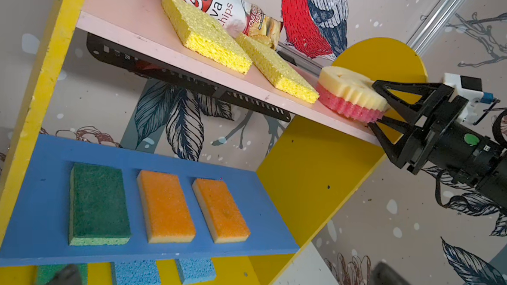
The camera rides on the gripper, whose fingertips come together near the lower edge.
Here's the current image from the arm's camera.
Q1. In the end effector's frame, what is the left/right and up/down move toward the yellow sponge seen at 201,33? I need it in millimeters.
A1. left by 18 mm; up by 26 mm

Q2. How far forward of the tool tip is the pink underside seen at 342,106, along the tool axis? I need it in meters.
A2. 0.295 m

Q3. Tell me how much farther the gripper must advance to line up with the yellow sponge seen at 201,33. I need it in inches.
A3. 8.5 in

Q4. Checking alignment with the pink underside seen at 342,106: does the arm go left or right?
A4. right

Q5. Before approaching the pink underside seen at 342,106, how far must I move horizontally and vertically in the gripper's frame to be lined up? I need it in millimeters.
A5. right by 167 mm; down by 87 mm

